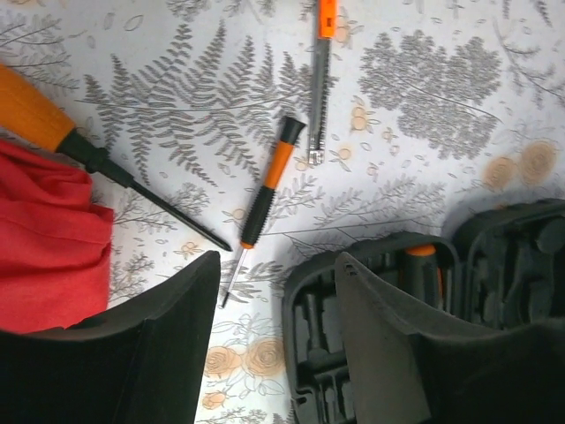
Still short of the screwdriver located at (256,220) after the jaws advance 3 cm straight ahead?
(A) No (B) Yes
(B) Yes
Still short of the case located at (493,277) after the jaws advance 3.1 cm straight ahead?
(A) No (B) Yes
(B) Yes
Still short of the red cloth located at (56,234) after the jaws advance 4 cm straight ahead?
(A) No (B) Yes
(A) No
Is the case on the gripper's right or left side?
(A) left (B) right
(B) right
does the gripper need to shift left to line up with the screwdriver located at (256,220)
(A) No (B) Yes
(B) Yes
Tell me if the tool tip is pointed at the red cloth with no more than 5 cm of miss.
(A) No (B) Yes
(A) No
